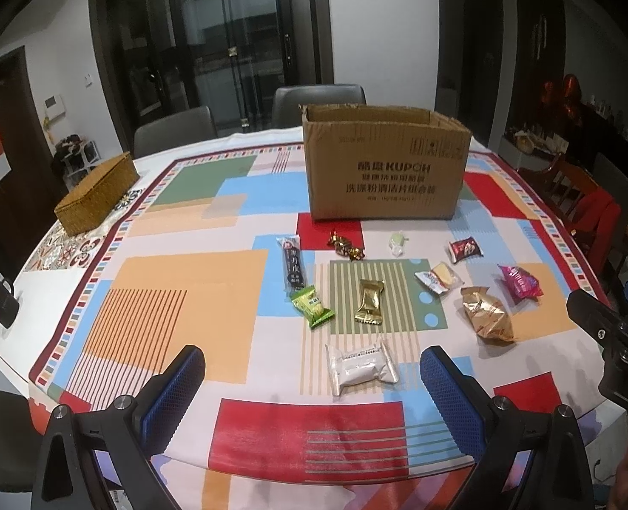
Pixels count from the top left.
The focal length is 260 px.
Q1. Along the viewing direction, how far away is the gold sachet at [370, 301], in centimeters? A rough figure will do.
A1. 28 cm.

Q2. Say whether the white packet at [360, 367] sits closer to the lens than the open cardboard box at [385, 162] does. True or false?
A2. True.

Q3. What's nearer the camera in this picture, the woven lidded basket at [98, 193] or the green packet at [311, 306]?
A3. The green packet.

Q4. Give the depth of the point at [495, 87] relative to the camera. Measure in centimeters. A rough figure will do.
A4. 184 cm.

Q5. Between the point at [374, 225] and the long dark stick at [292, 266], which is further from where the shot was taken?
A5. The point at [374, 225].

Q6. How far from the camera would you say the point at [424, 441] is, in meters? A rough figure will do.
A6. 0.17 m.

